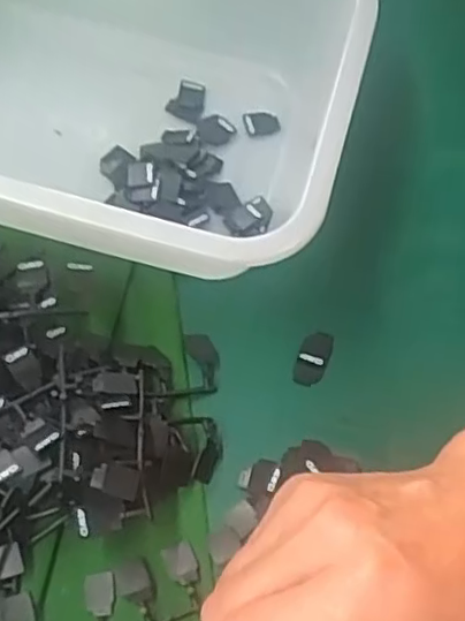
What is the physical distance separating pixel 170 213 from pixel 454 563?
0.238 metres

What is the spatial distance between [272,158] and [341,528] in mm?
252

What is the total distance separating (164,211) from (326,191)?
3.73 inches

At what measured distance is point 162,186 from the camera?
377 millimetres

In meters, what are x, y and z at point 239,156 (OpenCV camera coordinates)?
(0.003, -0.078, 0.397)

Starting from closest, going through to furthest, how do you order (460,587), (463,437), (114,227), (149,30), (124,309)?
(460,587), (463,437), (114,227), (124,309), (149,30)

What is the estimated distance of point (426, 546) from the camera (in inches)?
7.53

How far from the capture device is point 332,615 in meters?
0.177

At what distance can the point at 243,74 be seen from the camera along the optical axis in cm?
42.8

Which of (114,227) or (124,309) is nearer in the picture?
(114,227)

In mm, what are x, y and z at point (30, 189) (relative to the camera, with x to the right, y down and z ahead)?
(-84, -47, 305)

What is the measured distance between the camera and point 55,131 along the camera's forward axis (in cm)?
40.0

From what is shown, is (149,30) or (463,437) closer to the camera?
(463,437)

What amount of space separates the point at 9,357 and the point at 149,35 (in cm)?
20.8

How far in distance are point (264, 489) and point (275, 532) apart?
0.311 ft

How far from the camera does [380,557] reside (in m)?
0.182

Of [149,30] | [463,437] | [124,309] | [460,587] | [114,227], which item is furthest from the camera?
[149,30]

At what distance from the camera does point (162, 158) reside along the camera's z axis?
0.385 metres

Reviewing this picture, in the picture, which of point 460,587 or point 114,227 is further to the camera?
point 114,227

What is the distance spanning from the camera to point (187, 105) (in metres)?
0.408

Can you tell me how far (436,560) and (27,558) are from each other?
18.3cm

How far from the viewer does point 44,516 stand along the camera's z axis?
0.299 m

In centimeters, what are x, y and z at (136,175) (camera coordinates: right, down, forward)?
(-4.9, -6.5, 37.9)
